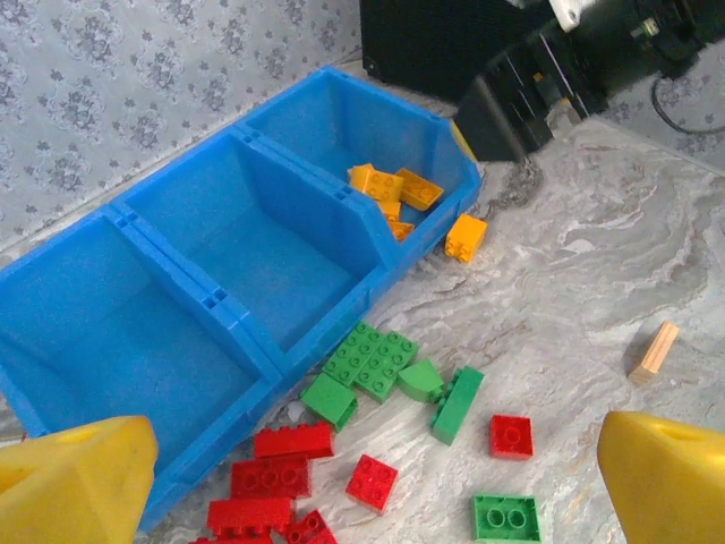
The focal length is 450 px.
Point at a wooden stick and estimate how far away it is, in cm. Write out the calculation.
Location: (655, 351)
Endpoints: (637, 382), (675, 325)
Apparent size = √((675 - 637)² + (382 - 325)²) = 69 px
Real size ≈ 6.6 cm
Distance from the camera = focal length · real size / apparent size = 450 · 6.6 / 69 = 43.0 cm
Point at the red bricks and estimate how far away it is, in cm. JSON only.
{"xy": [272, 476], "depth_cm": 36.4}
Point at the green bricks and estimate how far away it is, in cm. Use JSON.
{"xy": [372, 360], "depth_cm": 42.1}
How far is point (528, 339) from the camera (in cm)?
44.8
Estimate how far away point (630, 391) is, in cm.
41.2
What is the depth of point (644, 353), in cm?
43.4
